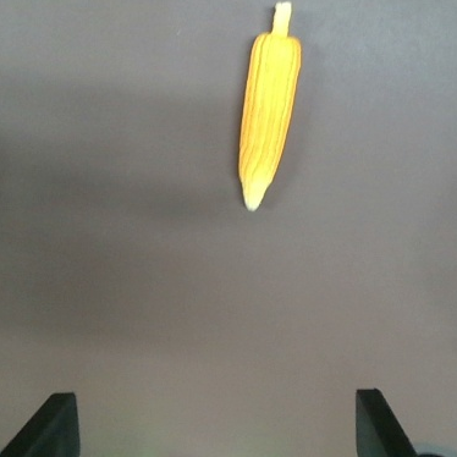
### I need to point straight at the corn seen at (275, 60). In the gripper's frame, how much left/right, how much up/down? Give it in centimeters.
Right 3.8 centimeters, up 18.2 centimeters.

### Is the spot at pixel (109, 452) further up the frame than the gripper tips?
No.

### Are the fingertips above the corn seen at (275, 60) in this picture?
No.

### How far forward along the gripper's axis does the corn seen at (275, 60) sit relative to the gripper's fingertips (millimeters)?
Around 311 millimeters.

